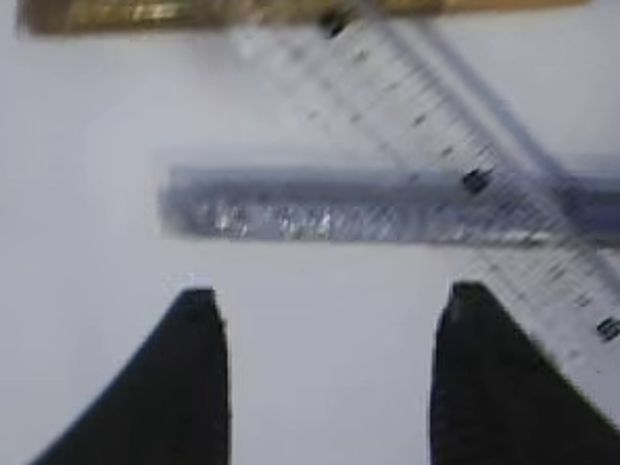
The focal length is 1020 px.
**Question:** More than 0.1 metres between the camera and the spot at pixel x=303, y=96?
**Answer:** yes

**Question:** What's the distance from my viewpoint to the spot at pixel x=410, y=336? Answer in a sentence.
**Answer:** The spot at pixel x=410, y=336 has a depth from the camera of 0.270 metres.

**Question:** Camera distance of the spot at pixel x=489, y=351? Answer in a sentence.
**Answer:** The range from the camera to the spot at pixel x=489, y=351 is 0.100 metres.

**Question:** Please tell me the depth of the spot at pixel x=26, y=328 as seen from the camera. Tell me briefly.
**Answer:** The spot at pixel x=26, y=328 sits 0.276 metres from the camera.

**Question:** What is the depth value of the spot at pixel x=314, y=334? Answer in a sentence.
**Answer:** The distance between the lens and the spot at pixel x=314, y=334 is 0.271 metres.

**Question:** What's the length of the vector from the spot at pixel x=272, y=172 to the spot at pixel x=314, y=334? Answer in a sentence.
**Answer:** The distance separating the spot at pixel x=272, y=172 and the spot at pixel x=314, y=334 is roughly 0.046 metres.

